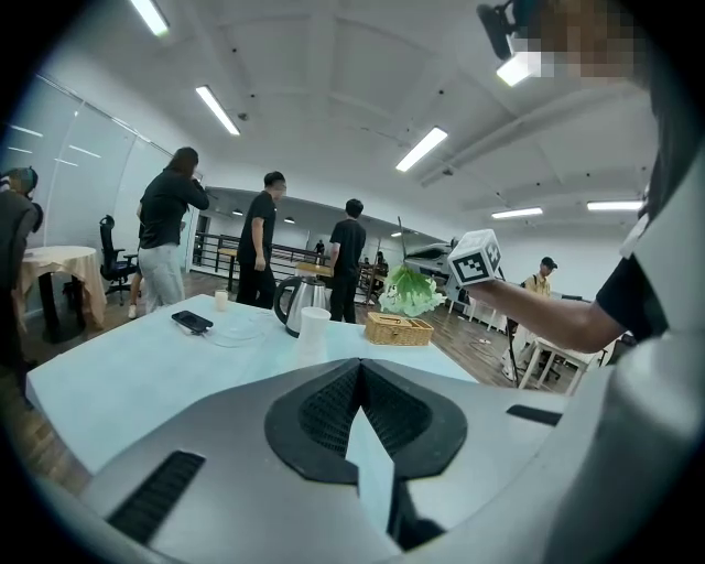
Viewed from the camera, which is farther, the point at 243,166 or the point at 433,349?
the point at 243,166

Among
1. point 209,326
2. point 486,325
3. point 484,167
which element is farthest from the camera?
point 486,325

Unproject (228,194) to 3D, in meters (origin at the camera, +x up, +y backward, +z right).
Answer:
(2.207, -3.373, -3.274)

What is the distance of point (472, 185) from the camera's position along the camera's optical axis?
10.179 feet

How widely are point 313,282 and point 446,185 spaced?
14.549 ft

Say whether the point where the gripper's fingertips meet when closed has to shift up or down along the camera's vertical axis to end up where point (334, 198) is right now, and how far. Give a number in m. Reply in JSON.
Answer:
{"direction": "up", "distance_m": 1.954}

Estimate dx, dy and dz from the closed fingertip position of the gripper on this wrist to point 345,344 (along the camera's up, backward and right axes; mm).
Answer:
(-187, -485, -47)

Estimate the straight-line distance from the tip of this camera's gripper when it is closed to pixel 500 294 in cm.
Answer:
31.6

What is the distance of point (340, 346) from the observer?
0.574 m

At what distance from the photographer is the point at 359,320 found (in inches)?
110.89

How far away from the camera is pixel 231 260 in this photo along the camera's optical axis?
102.40 inches

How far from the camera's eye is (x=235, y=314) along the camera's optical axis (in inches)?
22.82

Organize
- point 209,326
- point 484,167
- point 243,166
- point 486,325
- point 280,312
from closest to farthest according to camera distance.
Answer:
point 209,326 < point 280,312 < point 484,167 < point 243,166 < point 486,325

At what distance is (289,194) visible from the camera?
11.234 ft

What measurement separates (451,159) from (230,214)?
5.330 metres

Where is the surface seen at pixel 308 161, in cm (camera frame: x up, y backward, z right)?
(267.5, -319.7, -105.4)

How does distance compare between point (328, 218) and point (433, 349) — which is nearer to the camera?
point (433, 349)

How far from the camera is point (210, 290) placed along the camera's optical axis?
238.1cm

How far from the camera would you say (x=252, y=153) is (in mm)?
2852

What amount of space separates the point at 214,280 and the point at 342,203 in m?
3.331

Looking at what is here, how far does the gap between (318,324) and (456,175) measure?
426.3 cm

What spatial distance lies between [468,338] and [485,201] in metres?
3.468

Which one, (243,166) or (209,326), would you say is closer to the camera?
(209,326)

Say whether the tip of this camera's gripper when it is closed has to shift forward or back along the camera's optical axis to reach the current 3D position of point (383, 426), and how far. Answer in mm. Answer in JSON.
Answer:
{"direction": "back", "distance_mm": 32}

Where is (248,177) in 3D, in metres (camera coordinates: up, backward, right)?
(2.315, -3.019, -2.430)

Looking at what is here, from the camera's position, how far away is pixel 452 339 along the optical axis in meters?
2.796

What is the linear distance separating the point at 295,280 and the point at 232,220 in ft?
15.215
